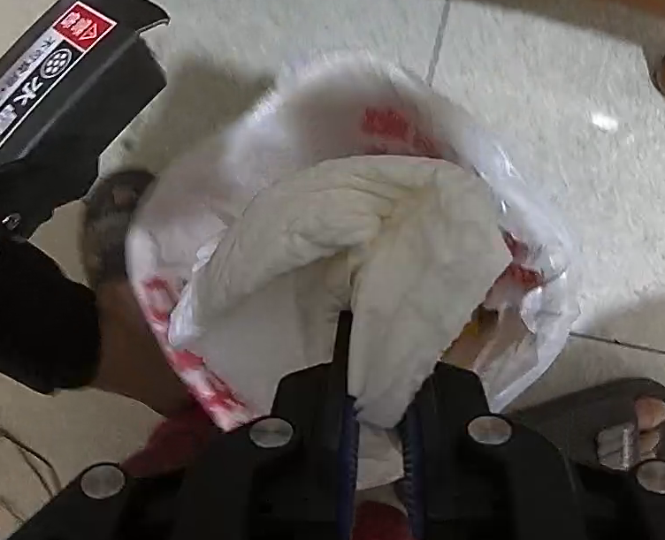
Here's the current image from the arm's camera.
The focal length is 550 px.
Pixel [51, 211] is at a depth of 13.2 cm.
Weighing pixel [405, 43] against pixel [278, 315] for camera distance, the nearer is pixel [278, 315].
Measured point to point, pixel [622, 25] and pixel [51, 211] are 56.0 cm apart.
